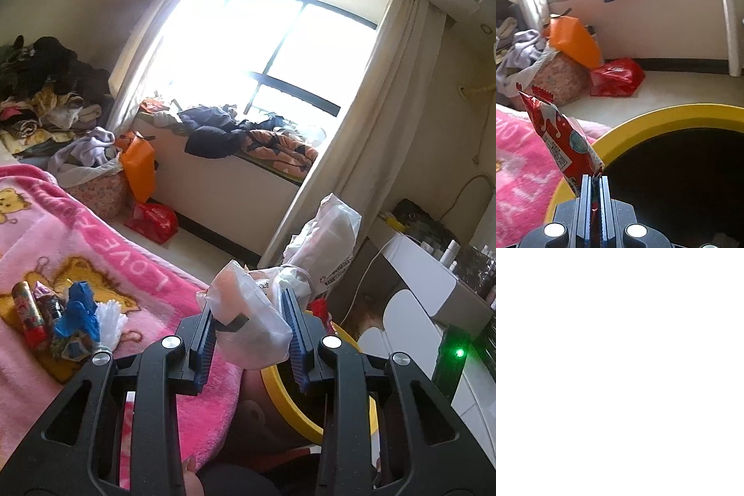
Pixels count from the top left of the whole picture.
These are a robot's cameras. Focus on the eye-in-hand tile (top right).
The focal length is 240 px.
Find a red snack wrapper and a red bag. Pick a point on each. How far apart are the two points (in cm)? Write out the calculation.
Red snack wrapper: at (565, 137), depth ≈ 13.6 cm
Red bag: at (616, 77), depth ≈ 144.3 cm
Difference across the image ≈ 32.9 cm
Depth difference = 144.3 − 13.6 = 130.7 cm
Total distance = √(difference across the image² + depth difference²) = √(32.9² + 130.7²) = 134.8 cm
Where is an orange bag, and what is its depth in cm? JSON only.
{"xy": [575, 40], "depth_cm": 145.7}
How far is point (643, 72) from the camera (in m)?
1.556
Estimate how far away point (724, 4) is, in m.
0.831
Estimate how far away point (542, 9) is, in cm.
173.4
